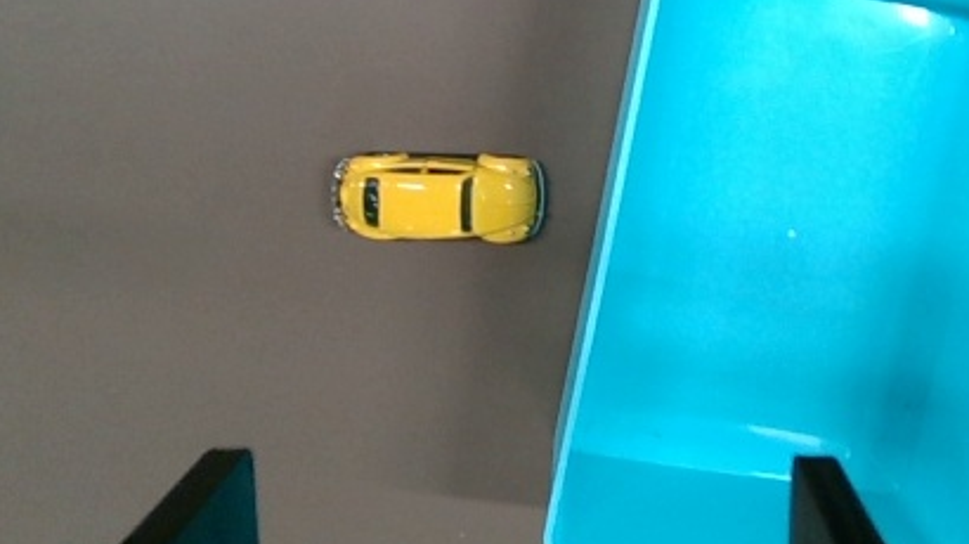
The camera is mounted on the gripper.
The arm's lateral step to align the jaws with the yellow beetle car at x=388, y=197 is 0.09 m left.
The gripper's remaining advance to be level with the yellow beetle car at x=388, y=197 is 0.31 m.
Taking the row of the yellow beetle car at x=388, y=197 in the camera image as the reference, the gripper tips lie below it.
